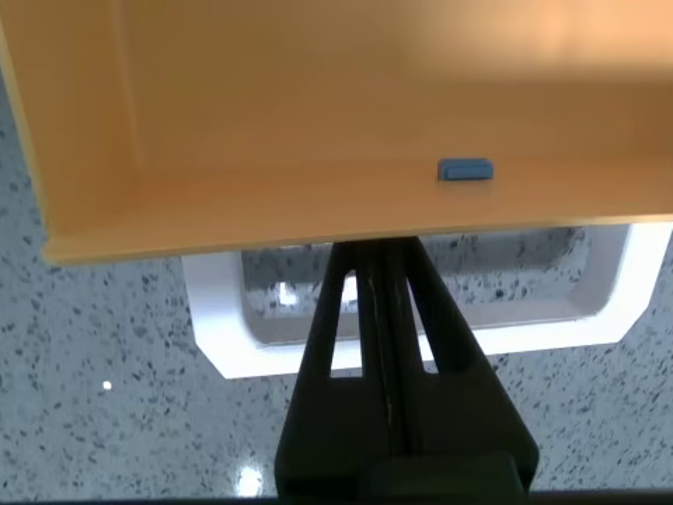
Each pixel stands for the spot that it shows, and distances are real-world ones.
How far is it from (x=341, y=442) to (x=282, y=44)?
10.7 cm

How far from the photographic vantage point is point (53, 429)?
18.2 cm

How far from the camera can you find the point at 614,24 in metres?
0.136

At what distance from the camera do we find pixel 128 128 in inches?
5.03

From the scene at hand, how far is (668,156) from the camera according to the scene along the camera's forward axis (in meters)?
0.142

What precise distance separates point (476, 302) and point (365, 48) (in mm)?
109

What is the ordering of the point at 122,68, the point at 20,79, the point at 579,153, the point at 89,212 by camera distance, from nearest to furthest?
the point at 20,79 → the point at 89,212 → the point at 122,68 → the point at 579,153

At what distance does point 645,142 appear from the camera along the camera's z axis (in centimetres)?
14.4

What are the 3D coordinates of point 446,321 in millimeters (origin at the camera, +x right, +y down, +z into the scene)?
(21, 13, 88)

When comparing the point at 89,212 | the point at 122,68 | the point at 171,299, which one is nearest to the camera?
the point at 89,212

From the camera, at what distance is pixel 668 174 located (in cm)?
12.1

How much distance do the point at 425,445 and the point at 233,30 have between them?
4.53 inches

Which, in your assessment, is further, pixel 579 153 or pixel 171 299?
pixel 171 299

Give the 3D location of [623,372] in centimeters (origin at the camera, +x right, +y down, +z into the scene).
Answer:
(13.7, 5.7, 21.5)

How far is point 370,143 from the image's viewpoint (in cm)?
13.8

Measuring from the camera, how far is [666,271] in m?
0.195

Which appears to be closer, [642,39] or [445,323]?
[445,323]

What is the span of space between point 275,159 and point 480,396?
3.62 inches

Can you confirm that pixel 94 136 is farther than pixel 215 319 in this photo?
No

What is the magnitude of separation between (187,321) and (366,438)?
12.1 cm

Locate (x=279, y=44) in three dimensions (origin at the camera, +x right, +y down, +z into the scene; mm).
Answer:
(-16, -59, 127)

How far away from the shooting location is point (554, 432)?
22.4 cm

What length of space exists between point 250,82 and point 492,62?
7.2 cm
